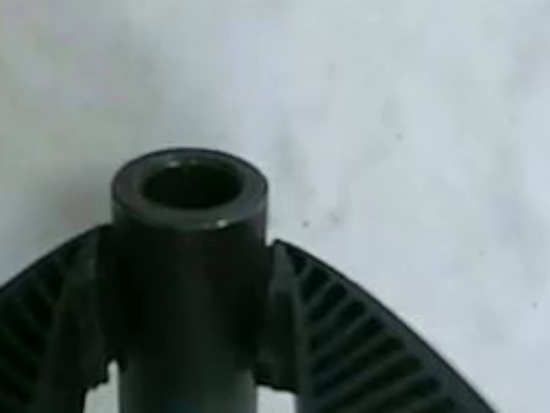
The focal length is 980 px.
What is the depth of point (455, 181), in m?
0.14
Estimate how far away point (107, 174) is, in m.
0.14
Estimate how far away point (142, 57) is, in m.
0.14
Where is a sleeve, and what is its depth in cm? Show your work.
Position in the image: (190, 353)
Edge pixels: (123, 305), (266, 300)
Size in the image = sqrt((266 - 123)^2 + (305 - 300)^2) = 143 px
Real size ≈ 1.8 cm
Depth = focal length * real size / size in the image = 980 * 1.8 / 143 = 12.3 cm
